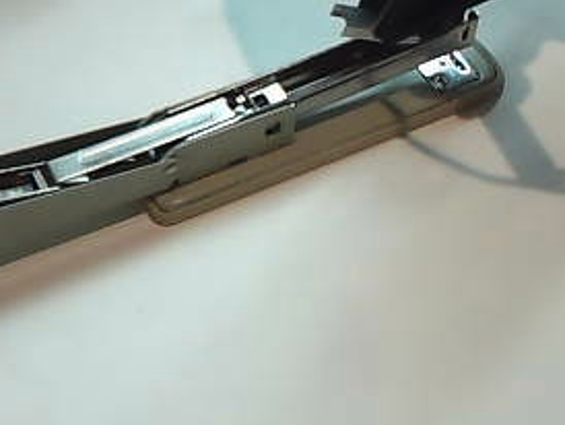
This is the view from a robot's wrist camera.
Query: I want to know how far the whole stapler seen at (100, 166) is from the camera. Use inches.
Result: Estimated at 12.5 in.
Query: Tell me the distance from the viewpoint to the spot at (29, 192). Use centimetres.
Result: Its depth is about 30.7 cm.
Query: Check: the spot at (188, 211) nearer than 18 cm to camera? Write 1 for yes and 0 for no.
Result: 0
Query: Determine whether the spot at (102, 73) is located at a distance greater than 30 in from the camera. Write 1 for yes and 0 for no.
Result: 0
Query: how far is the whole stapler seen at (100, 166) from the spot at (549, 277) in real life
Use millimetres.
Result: About 163 mm.
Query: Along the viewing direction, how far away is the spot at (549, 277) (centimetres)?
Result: Approximately 33.4 cm.
